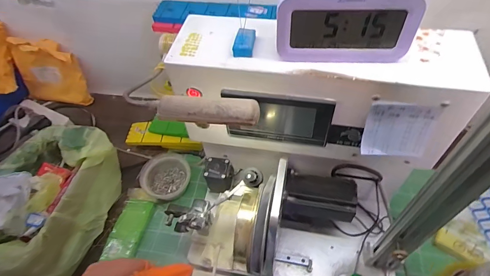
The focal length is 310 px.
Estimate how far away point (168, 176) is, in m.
0.62
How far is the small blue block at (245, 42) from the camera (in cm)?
36.1
